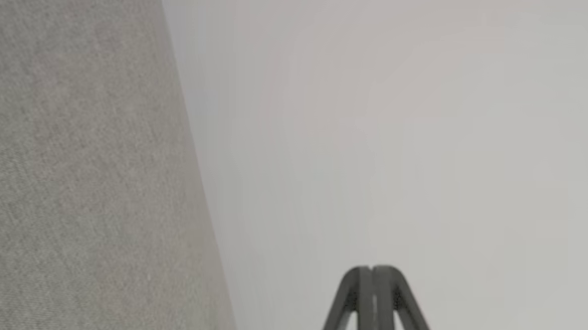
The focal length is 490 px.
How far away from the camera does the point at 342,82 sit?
55.1 cm

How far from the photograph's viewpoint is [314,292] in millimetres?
686

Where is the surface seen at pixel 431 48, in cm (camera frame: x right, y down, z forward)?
(14.5, -12.4, 51.2)

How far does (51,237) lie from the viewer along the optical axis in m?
0.231

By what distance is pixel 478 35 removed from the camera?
1.622ft

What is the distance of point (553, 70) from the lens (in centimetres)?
48.6

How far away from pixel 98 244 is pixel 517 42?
0.429 metres

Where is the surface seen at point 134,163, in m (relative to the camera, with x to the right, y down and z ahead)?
(-0.090, 0.000, 0.303)

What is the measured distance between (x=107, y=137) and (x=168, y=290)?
0.361 feet

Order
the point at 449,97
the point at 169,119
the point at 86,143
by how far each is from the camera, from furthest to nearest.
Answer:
the point at 449,97 > the point at 169,119 > the point at 86,143

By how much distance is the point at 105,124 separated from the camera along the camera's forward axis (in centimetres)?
27.8

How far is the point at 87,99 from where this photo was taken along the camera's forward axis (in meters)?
0.263

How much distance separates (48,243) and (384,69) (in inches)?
15.45

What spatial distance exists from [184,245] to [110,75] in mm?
130

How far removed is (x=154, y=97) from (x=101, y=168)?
0.262 ft

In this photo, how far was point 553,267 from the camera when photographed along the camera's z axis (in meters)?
0.574

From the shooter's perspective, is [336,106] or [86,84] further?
[336,106]

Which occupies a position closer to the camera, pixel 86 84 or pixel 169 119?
pixel 86 84

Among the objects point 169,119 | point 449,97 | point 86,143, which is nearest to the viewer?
point 86,143

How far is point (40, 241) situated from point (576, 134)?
1.660 ft

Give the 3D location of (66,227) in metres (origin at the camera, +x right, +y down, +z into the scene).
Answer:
(-0.102, 0.029, 0.239)

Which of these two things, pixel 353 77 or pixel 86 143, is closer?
pixel 86 143

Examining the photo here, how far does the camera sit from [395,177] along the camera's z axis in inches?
22.86
